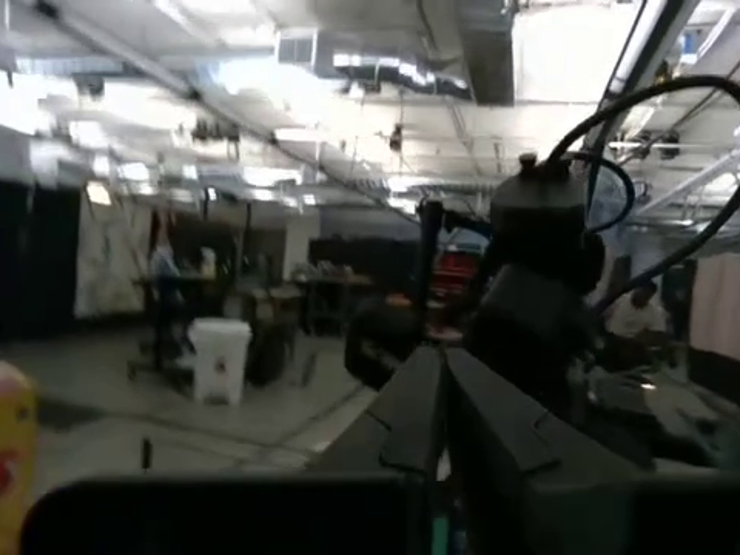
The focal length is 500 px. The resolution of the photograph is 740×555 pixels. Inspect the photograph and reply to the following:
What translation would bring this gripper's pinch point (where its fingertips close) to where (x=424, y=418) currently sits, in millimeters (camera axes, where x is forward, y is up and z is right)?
(-36, 0, -8)

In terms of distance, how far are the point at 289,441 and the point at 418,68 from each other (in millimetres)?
2883

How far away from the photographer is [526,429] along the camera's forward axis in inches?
2.66

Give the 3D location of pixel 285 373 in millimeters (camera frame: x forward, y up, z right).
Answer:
(4743, -909, -785)

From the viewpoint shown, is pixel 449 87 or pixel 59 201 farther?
pixel 59 201

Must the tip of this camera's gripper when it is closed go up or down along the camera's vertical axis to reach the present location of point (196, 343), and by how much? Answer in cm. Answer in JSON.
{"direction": "down", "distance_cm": 48.7}

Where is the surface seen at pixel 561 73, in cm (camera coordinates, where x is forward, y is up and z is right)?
(378.2, 157.8, 148.4)

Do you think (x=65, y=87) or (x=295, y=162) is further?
(x=295, y=162)

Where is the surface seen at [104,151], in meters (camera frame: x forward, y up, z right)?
(5.462, 1.339, -2.832)

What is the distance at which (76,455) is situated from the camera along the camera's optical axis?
2.758 metres

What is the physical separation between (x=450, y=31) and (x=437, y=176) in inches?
79.54

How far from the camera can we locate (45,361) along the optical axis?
4581 millimetres

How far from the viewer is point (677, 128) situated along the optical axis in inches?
178.92

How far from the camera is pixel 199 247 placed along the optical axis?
15.510ft

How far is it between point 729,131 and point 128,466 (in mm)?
5402

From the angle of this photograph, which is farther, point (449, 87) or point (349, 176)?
point (349, 176)

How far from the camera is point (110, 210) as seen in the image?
5520 mm

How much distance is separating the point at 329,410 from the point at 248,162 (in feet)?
9.917

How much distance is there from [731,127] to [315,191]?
4.077m

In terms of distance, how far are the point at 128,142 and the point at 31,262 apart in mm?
1581

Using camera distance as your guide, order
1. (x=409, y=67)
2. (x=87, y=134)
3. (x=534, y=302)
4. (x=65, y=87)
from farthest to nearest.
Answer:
(x=87, y=134) → (x=65, y=87) → (x=409, y=67) → (x=534, y=302)

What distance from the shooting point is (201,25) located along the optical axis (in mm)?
3891

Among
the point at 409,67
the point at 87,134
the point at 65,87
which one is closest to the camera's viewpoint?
the point at 409,67

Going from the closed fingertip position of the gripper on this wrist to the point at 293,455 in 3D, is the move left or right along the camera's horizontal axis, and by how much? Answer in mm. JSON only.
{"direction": "left", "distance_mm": 474}

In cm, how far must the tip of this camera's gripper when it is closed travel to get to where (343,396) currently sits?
426.0

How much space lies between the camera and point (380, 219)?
5.580 m

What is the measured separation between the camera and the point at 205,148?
5551 mm
